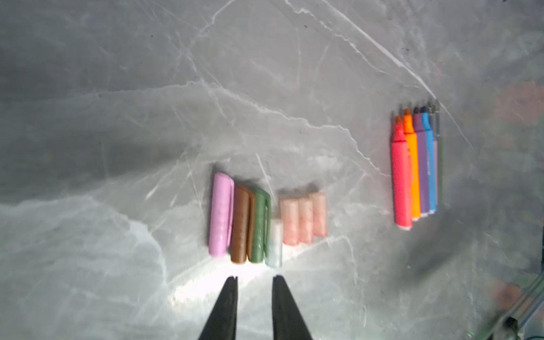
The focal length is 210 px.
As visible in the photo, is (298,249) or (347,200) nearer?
(298,249)

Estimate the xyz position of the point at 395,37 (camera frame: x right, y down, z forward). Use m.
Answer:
(0.132, -0.133, 0.238)

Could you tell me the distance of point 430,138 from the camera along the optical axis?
26.1 centimetres

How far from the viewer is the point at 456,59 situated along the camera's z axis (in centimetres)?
29.5

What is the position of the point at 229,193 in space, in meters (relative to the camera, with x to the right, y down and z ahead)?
(-0.033, 0.017, 0.158)

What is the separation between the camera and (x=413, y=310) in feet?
1.02

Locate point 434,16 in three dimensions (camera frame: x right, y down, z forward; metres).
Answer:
(0.191, -0.169, 0.265)

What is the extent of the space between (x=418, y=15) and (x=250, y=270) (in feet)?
1.03

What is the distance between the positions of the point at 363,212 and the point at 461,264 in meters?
0.25

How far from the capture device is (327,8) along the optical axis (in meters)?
0.19

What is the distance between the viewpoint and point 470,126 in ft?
1.08

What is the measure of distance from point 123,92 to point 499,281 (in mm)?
651

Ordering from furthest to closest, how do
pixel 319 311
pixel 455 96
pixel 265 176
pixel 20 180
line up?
pixel 455 96
pixel 319 311
pixel 265 176
pixel 20 180

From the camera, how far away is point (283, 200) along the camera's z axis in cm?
18.7

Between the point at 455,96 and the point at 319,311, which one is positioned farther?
the point at 455,96

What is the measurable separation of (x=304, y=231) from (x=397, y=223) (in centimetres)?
14.3

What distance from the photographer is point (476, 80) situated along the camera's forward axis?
0.32 m

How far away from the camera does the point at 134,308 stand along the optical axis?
14.5 centimetres

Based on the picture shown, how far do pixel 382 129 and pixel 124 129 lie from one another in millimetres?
245

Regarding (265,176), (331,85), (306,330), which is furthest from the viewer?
(331,85)

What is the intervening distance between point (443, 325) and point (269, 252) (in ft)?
1.19

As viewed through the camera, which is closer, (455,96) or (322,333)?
(322,333)

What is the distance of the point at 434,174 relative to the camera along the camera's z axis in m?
0.27
